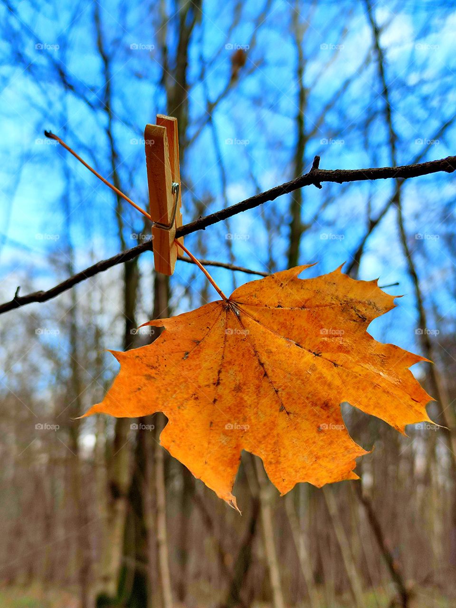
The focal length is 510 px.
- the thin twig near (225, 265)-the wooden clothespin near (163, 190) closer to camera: the wooden clothespin
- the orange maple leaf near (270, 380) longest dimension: 15 cm
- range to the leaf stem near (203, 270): 22 cm
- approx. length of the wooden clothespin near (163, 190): 7 cm
